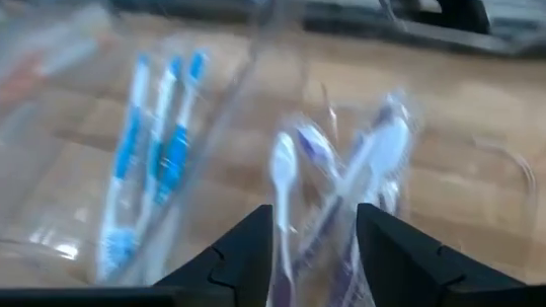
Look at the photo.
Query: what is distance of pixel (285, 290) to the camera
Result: about 0.159 m
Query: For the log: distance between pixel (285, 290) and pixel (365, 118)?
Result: about 0.120 m
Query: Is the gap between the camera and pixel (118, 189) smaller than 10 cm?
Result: no
